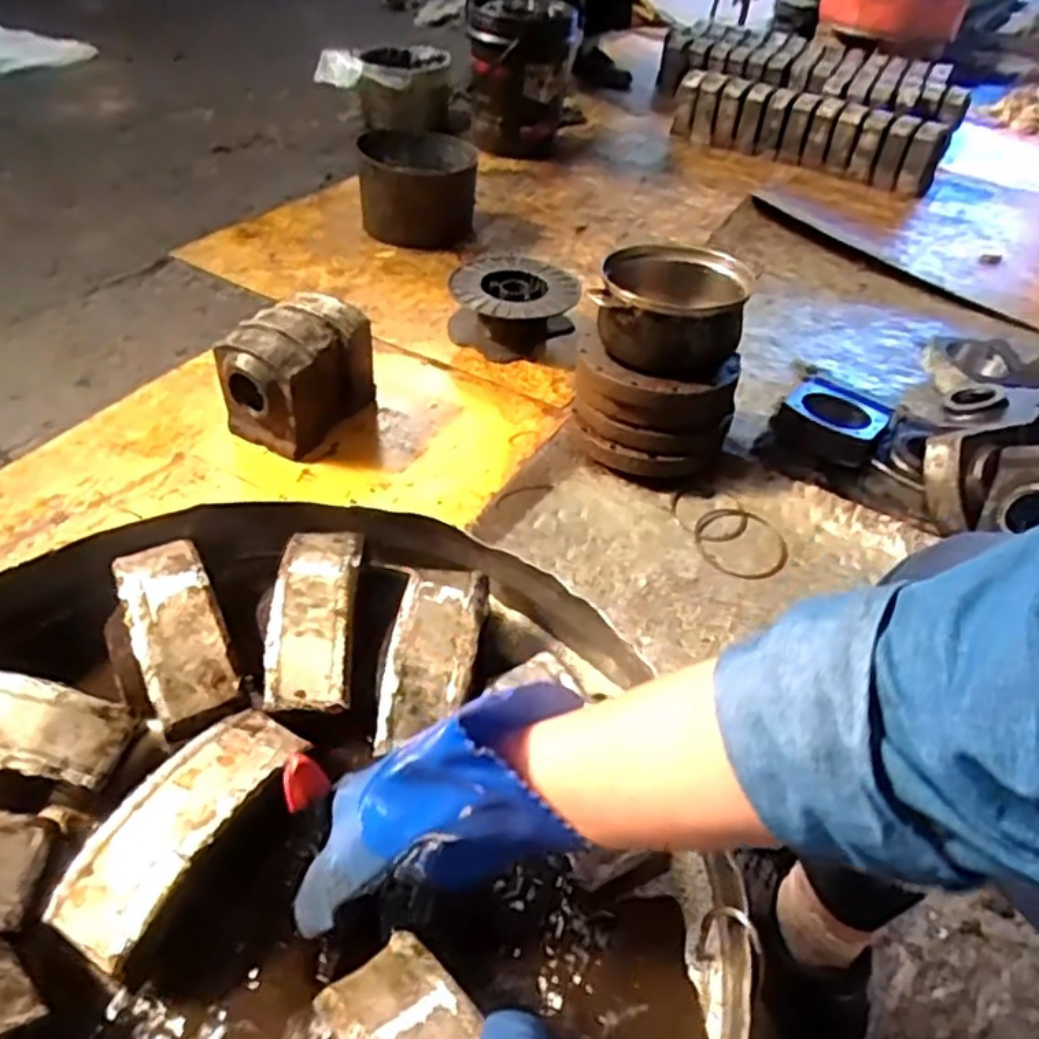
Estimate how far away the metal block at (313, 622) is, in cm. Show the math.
Endpoints: (318, 533), (303, 711)
Real size ≈ 13.1 cm
Size in the image = sqrt((318 - 303)^2 + (711 - 533)^2) = 179 px
Focal length ≈ 810 px
Depth = focal length * real size / size in the image = 810 * 13.1 / 179 = 59.3 cm
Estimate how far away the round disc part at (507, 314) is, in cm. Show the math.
Endpoints: (449, 291), (581, 291)
Real size ≈ 24.3 cm
Size in the image = 581 - 449 = 132 px
Depth = focal length * real size / size in the image = 810 * 24.3 / 132 = 149.1 cm
